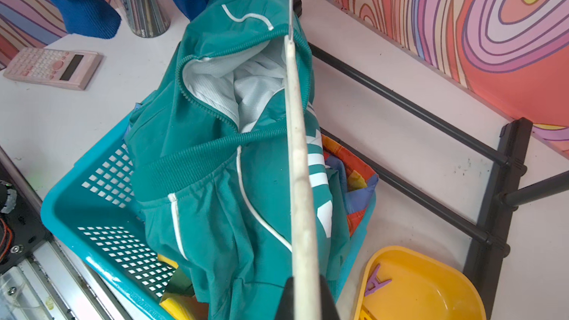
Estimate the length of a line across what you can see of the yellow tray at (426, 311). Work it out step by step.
True span ~ 16.6 cm
Edge pixels: (356, 309), (484, 309)
Span in the image = 484 - 356 = 128 px
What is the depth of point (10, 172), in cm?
41.8
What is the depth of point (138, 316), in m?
0.355
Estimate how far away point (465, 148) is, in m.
0.519
